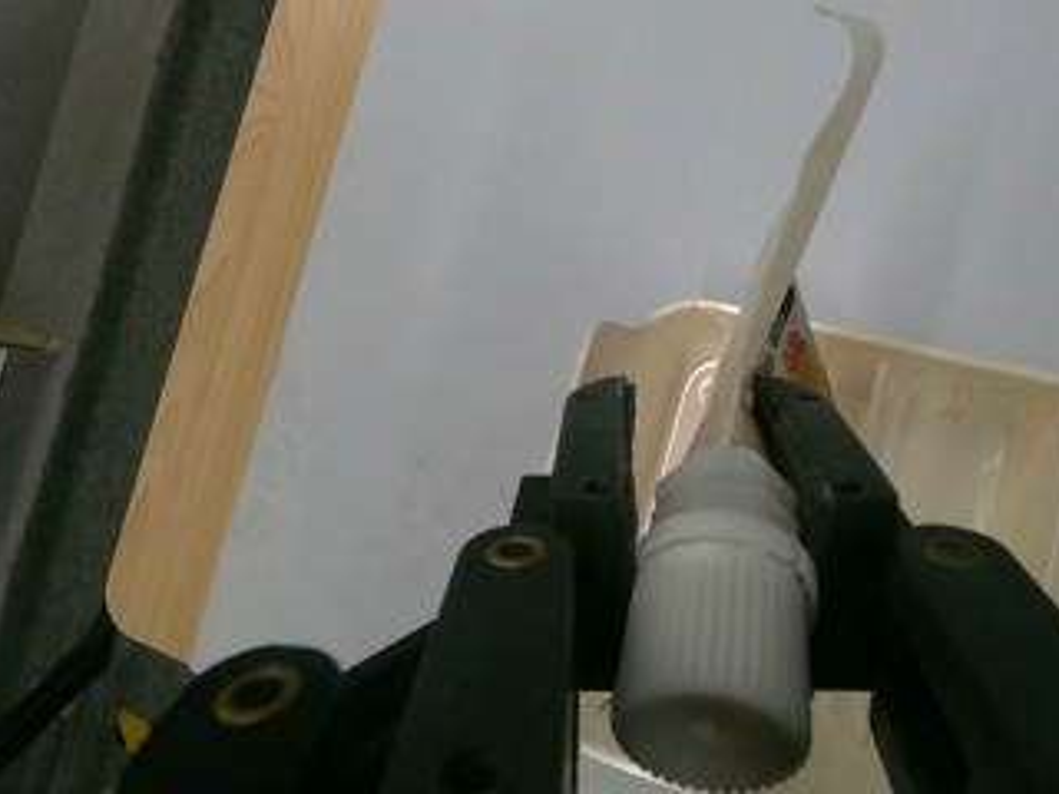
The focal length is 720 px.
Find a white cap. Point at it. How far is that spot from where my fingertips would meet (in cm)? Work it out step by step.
Where the fingertips would meet: pixel (677, 445), depth ≈ 11.4 cm
White cap: pixel (709, 709), depth ≈ 6.9 cm
Forward = object depth - fingertip depth = 6.9 - 11.4 = -4.5 cm
Right of the fingertips ≈ -0.1 cm
Down from the fingertips ≈ 2.2 cm
Distance = √(forward² + right² + down²) = √((-4.5)² + (-0.1)² + 2.2²) = 5.0 cm
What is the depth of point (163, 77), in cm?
122.8
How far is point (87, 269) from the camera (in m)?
1.24
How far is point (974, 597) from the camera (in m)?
0.07
